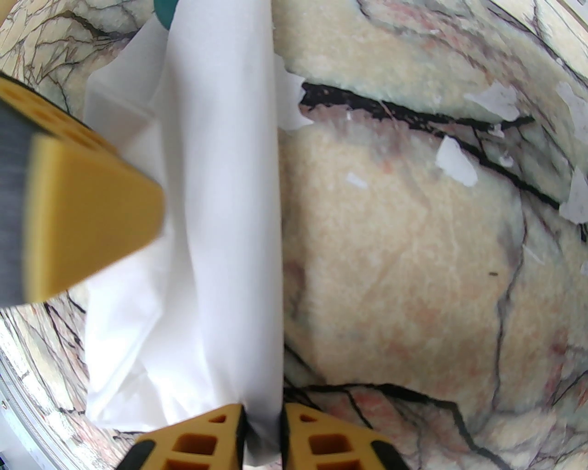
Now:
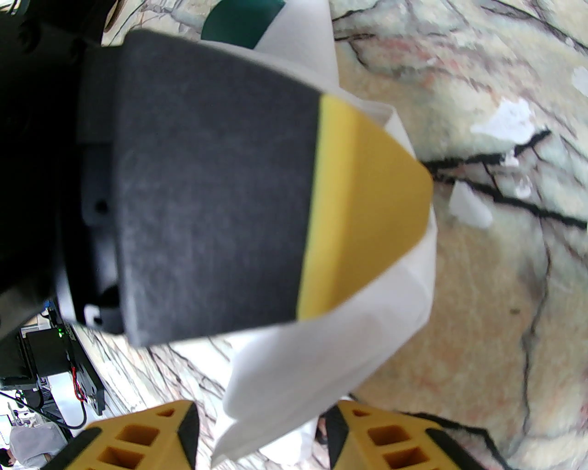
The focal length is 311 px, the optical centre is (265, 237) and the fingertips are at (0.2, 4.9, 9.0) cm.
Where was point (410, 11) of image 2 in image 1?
out of view
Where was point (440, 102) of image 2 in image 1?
[438, 65]
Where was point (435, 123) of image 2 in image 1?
[431, 81]
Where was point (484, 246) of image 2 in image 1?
[467, 203]
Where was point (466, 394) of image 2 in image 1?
[439, 362]
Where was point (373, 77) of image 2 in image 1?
[373, 28]
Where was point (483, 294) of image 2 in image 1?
[464, 252]
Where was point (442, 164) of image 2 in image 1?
[433, 118]
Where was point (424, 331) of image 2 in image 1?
[398, 287]
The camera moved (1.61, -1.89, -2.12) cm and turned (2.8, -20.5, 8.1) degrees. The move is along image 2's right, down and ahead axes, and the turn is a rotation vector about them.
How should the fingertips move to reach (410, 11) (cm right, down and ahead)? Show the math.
Match in image 1: out of view, so can't triangulate
Estimated depth ~ 7.4 cm
Right of the camera ~ 5.1 cm
Down from the camera ~ -7.8 cm
Offset = (right, down, depth) - fingertips = (5.1, -7.8, 7.4) - (0.2, 4.9, 9.0) = (4.9, -12.7, -1.6) cm
Would the fingertips close on that exact spot? no
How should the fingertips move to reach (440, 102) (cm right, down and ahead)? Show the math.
Match in image 1: (438, 65)
Lens distortion: too large to triangulate
Estimated depth ~ 7.5 cm
Right of the camera ~ 5.3 cm
Down from the camera ~ -4.1 cm
Offset = (right, down, depth) - fingertips = (5.3, -4.1, 7.5) - (0.2, 4.9, 9.0) = (5.1, -9.0, -1.5) cm
Would the fingertips close on that exact spot? no
